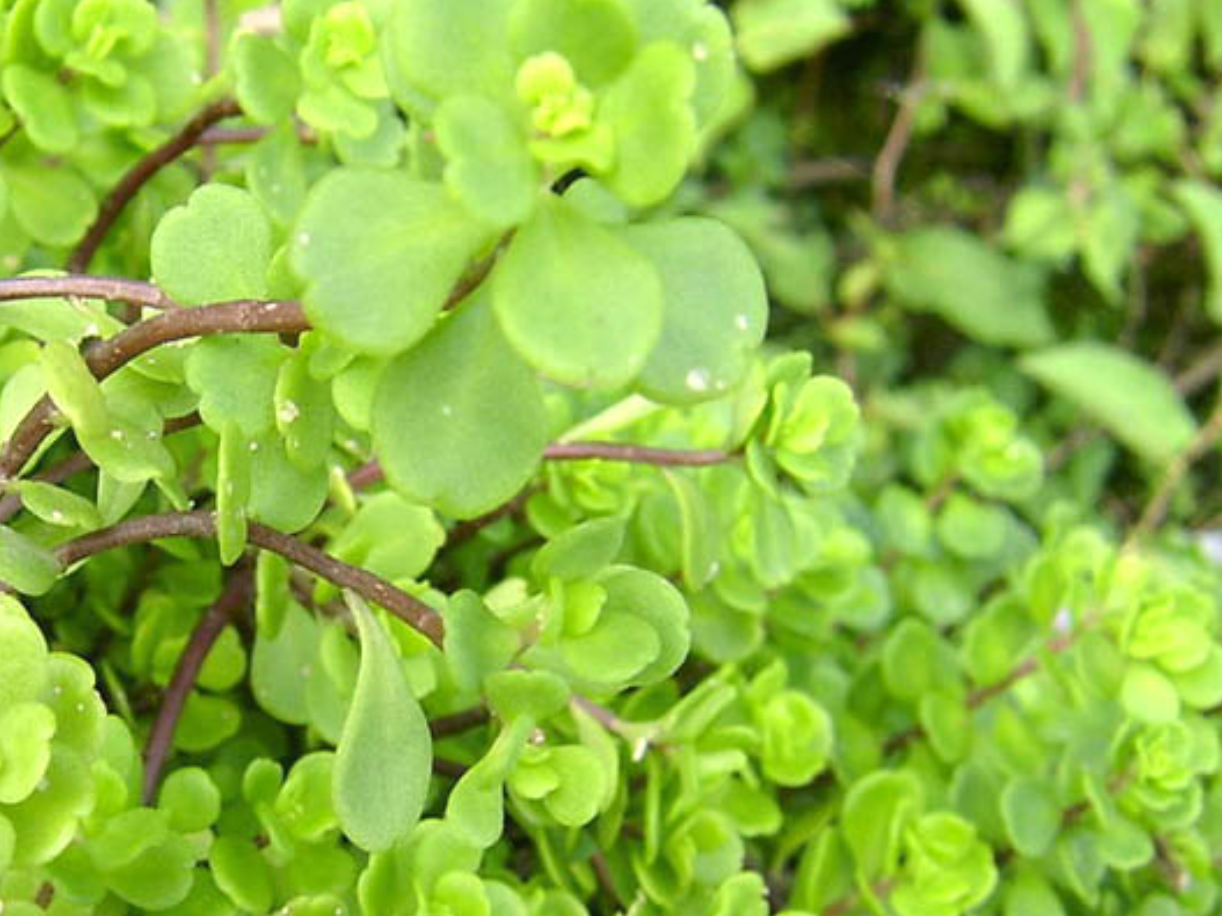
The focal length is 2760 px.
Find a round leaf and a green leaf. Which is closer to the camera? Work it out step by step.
Round leaf: pixel (578, 297), depth ≈ 19.0 cm
Green leaf: pixel (381, 745), depth ≈ 21.9 cm
Compare the depths: 19.0 < 21.9
Closer to the camera: round leaf
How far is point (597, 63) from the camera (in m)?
0.19
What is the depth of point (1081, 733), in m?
0.30
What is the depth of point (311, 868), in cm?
25.0
